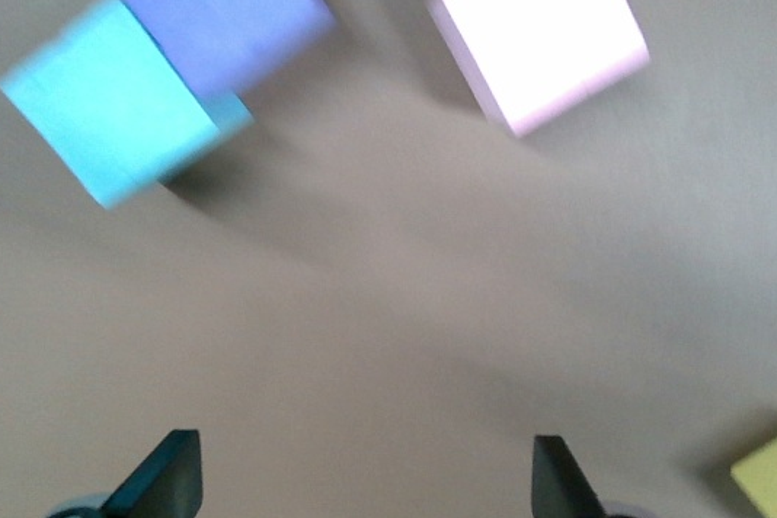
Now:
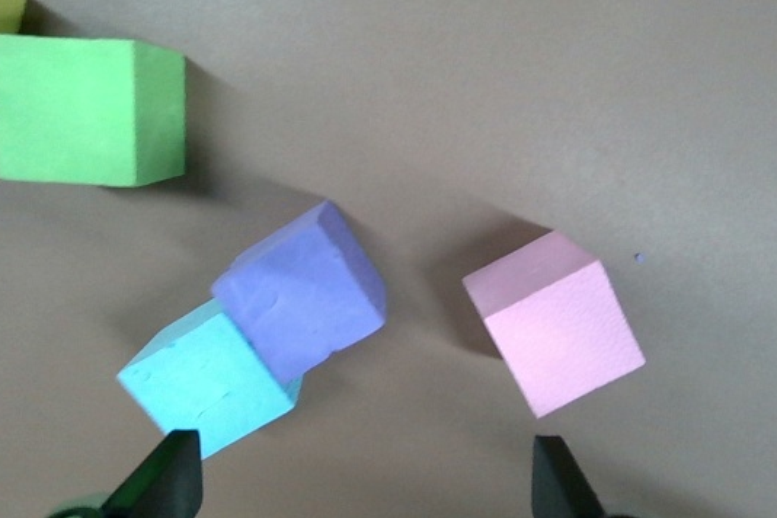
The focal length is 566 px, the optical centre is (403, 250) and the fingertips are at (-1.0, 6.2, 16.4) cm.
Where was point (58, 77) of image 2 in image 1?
out of view
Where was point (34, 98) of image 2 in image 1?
out of view
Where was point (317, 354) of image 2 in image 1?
[237, 52]
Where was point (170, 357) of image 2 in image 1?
[66, 65]
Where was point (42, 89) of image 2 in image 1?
out of view
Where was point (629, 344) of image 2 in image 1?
[626, 18]
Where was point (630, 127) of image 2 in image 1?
out of view
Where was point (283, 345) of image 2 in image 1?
[195, 41]
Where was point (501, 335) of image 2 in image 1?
[465, 18]
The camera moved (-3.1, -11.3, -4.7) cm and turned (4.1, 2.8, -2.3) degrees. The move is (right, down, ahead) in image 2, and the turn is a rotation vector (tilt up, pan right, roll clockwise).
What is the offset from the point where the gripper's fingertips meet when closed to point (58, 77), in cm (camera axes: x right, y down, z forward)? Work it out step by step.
Match in image 1: out of view, so can't triangulate
Depth by eye ≈ 23.0 cm
Right of the camera ≈ -14.2 cm
Down from the camera ≈ -7.1 cm
From the fingertips = (right, down, depth) - fingertips = (-14.2, -7.1, 23.0) - (-1.0, 6.2, 16.4) = (-13.2, -13.3, 6.6) cm
Between the fingers? no
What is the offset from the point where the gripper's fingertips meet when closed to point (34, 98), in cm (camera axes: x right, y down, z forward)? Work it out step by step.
Match in image 1: out of view, so can't triangulate
Depth by eye ≈ 23.2 cm
Right of the camera ≈ -15.3 cm
Down from the camera ≈ -6.3 cm
From the fingertips = (right, down, depth) - fingertips = (-15.3, -6.3, 23.2) - (-1.0, 6.2, 16.4) = (-14.3, -12.5, 6.8) cm
Between the fingers? no
